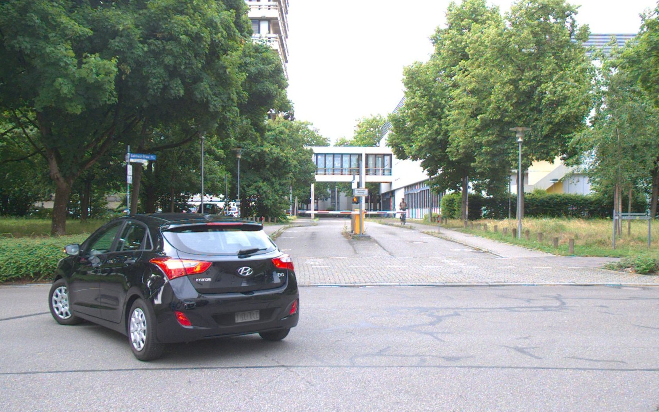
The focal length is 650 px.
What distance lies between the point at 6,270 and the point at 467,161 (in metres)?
30.2

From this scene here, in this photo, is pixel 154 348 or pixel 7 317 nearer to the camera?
pixel 154 348

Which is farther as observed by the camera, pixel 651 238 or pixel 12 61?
pixel 651 238

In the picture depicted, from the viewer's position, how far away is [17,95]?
67.0ft

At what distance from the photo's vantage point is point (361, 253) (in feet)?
68.4

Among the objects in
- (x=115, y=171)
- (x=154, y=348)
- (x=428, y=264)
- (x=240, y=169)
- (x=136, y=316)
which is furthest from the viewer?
(x=240, y=169)

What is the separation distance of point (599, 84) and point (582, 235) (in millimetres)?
5374

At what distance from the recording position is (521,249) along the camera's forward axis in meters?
22.0

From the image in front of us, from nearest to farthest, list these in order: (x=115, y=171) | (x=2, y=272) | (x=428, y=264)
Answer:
(x=2, y=272)
(x=428, y=264)
(x=115, y=171)

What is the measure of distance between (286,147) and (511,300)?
44.6m

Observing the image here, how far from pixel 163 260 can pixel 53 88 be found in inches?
517

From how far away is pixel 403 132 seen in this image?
138ft

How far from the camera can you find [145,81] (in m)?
19.6

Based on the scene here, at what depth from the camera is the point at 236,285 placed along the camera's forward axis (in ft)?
21.2

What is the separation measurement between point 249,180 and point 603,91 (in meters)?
28.6

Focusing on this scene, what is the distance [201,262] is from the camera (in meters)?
6.32

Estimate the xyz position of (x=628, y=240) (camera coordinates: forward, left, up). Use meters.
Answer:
(22.48, -10.39, -1.15)

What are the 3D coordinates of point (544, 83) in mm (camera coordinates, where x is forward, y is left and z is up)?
(32641, -10813, 5872)

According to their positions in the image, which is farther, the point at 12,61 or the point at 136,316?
the point at 12,61

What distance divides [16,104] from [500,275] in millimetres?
15777

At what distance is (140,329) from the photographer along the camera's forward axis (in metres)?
6.64

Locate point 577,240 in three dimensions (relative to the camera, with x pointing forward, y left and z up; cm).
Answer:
(2296, -880, -117)

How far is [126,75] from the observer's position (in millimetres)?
19551
